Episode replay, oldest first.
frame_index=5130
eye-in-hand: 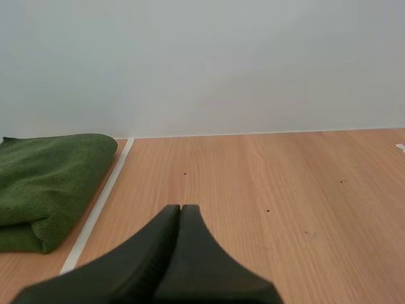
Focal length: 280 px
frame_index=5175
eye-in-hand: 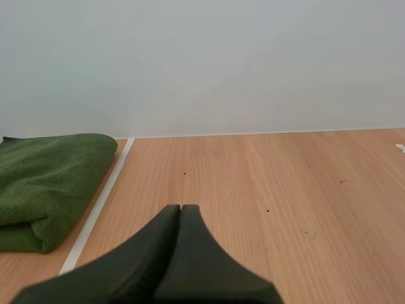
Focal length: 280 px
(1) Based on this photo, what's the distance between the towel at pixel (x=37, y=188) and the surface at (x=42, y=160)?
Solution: approx. 7.0 cm
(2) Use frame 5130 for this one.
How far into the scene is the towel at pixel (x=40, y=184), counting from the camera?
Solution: approx. 31.7 cm
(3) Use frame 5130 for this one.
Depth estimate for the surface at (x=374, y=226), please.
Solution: approx. 28.9 cm
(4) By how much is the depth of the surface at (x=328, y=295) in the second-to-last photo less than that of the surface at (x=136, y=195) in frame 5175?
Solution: 13.3 cm
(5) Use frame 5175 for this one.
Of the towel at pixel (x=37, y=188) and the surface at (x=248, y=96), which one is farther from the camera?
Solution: the surface at (x=248, y=96)
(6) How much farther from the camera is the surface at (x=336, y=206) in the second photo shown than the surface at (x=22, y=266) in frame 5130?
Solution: 4.2 cm
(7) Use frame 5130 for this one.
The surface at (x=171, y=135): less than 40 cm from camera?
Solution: no
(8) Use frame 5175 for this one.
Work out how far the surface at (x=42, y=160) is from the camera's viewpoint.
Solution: approx. 36.2 cm
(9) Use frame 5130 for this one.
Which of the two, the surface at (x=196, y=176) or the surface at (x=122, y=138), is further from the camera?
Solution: the surface at (x=122, y=138)
